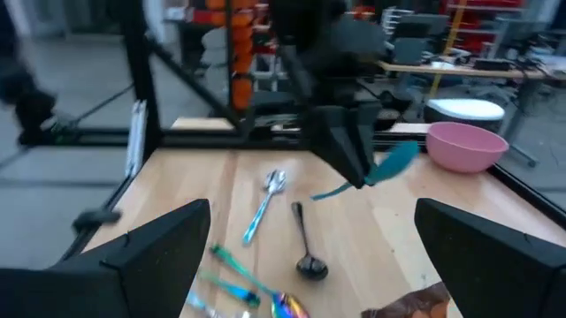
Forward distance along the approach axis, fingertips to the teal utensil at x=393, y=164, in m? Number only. 0.095
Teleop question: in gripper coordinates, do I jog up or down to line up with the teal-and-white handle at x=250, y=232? down
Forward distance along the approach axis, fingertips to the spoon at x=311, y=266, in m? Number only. 0.192
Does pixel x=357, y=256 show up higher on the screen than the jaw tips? no
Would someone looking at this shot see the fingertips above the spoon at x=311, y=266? yes
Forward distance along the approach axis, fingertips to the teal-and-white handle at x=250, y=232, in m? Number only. 0.256
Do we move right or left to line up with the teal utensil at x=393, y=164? right
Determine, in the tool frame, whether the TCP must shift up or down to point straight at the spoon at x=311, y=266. down
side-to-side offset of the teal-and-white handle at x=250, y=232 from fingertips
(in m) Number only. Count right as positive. -0.060
